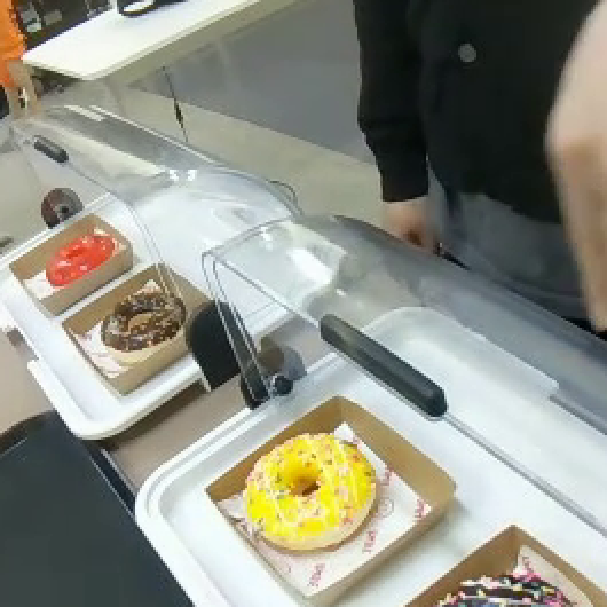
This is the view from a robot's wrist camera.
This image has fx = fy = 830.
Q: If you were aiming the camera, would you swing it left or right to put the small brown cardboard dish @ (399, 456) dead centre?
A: right
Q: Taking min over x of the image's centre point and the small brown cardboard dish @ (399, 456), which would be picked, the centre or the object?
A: the centre
